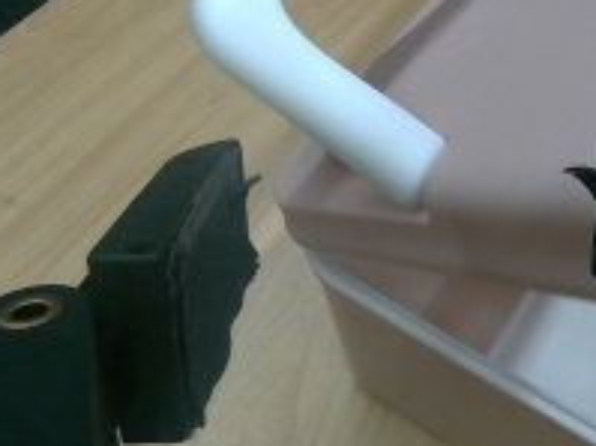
(1) How far from the camera would you say the spot at [292, 435] is?
Solution: 31.8 centimeters
(2) How far from the camera would you say the spot at [585, 315] is?
Solution: 22.4 centimeters
(3) How far from the camera would you say the spot at [324, 432] is?
Solution: 31.6 centimeters
(4) How far from the camera would you say the spot at [241, 10] is?
Solution: 13.7 centimeters
(5) How far from the camera would you say the spot at [387, 246] is?
Solution: 17.0 centimeters
(6) How far from the camera would you say the spot at [262, 249] is?
Solution: 37.6 centimeters
